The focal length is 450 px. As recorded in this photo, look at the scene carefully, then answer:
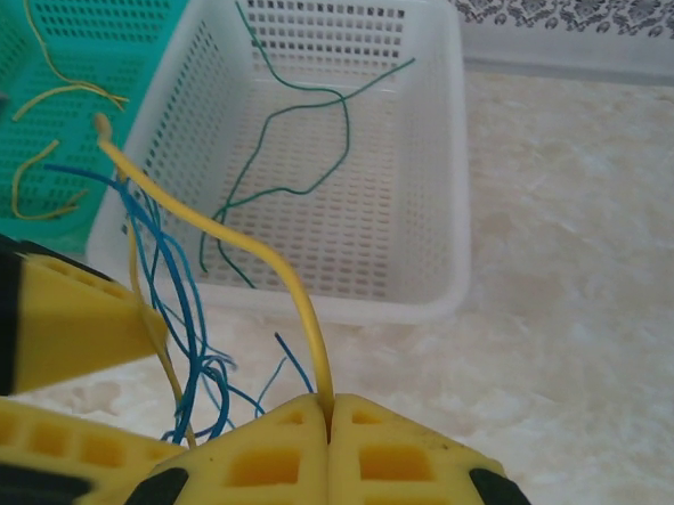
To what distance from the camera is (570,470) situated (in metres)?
0.34

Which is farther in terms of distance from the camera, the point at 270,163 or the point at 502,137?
the point at 502,137

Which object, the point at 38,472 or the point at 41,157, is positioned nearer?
the point at 38,472

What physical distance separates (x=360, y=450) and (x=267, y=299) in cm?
22.2

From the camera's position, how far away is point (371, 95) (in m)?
0.51

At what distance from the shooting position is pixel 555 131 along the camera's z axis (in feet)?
1.65

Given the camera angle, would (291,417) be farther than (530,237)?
No

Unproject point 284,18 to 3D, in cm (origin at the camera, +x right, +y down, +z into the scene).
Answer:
(-5.5, -24.7, 46.8)

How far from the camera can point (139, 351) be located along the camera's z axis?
0.19m

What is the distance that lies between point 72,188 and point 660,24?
0.67m

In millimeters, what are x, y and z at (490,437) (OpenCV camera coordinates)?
(120, 144, 351)

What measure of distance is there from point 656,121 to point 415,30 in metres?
0.30

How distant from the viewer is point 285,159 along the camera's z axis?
46.6cm

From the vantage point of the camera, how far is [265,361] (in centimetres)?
37.4

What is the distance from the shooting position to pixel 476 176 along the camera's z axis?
47.1cm

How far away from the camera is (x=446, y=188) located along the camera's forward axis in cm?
34.4

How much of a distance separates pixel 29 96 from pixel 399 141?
430 millimetres
